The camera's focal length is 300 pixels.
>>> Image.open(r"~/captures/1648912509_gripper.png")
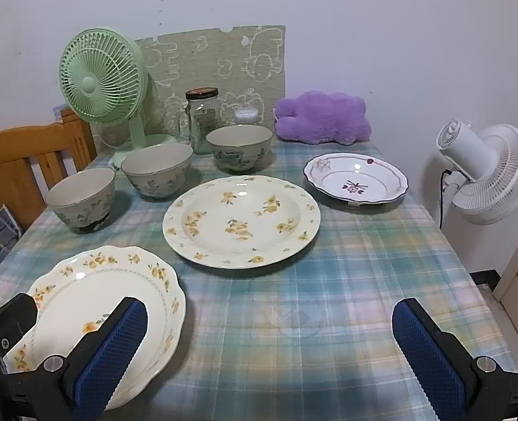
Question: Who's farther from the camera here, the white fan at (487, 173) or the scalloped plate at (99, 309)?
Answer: The white fan.

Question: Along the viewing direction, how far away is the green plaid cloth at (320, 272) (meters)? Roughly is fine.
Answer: Approx. 0.34 m.

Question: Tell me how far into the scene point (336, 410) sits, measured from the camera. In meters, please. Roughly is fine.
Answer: Approx. 0.20 m.

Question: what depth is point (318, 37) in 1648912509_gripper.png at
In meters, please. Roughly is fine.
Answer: Approx. 0.62 m.

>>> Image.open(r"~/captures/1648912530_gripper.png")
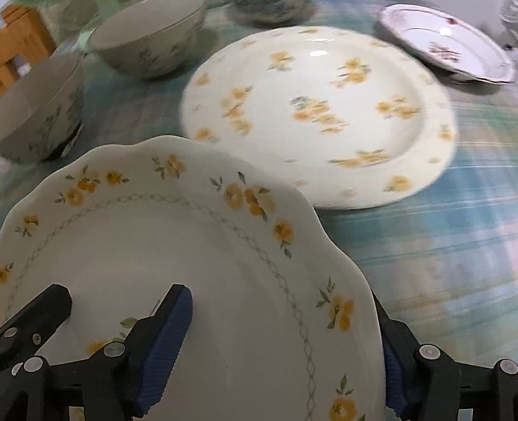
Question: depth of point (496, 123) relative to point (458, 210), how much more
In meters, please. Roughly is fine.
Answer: Approx. 0.04 m.

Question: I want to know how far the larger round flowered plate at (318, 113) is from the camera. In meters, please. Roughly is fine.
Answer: Approx. 0.22 m.

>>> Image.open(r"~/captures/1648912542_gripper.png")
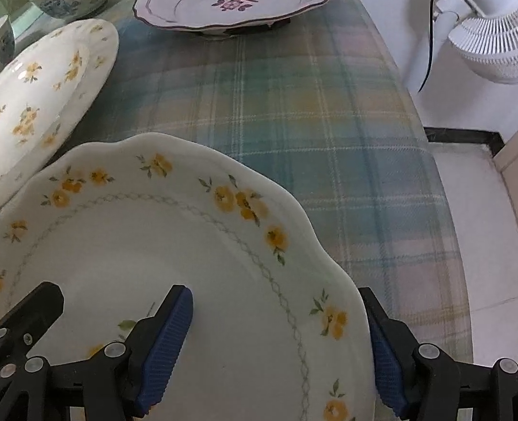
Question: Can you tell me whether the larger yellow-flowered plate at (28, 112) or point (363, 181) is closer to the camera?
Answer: Point (363, 181).

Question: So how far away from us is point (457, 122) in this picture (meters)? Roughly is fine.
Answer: Approx. 0.85 m.

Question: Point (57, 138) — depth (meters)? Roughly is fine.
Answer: Approx. 0.14 m.

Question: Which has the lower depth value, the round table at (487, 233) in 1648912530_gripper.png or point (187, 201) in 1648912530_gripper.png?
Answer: Point (187, 201) in 1648912530_gripper.png.

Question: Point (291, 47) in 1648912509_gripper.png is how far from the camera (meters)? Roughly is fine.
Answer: Approx. 0.64 m.

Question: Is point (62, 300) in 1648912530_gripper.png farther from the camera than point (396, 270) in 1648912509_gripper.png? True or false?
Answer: False.

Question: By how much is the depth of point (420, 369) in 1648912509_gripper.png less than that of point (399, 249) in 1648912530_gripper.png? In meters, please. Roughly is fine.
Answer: 0.09 m.

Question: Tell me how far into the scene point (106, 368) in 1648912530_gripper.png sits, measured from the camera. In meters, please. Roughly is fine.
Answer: Approx. 0.06 m.

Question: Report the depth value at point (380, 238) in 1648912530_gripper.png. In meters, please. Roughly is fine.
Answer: Approx. 0.17 m.

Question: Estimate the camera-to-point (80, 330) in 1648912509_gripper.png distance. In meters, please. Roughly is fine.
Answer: Approx. 0.26 m.

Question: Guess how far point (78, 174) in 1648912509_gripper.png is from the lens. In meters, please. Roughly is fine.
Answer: Approx. 0.45 m.

